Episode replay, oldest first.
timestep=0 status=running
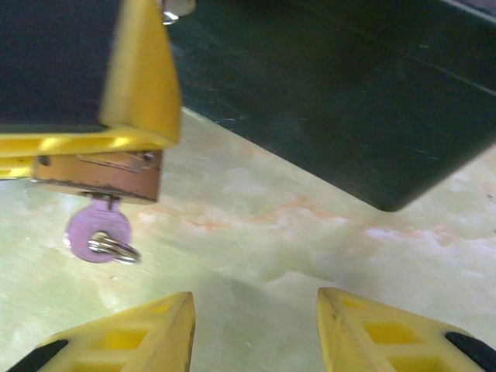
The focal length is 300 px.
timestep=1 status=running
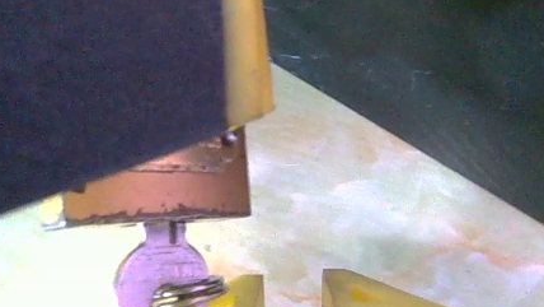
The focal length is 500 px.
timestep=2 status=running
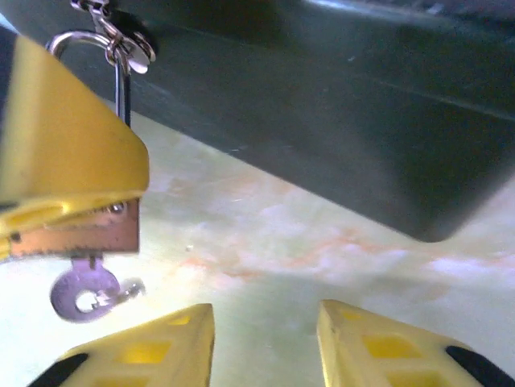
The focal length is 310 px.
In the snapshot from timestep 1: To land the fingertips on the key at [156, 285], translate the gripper 2.0cm to the left, 1.8cm up and 1.5cm back.
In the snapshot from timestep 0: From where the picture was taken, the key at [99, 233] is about 7.7cm away.
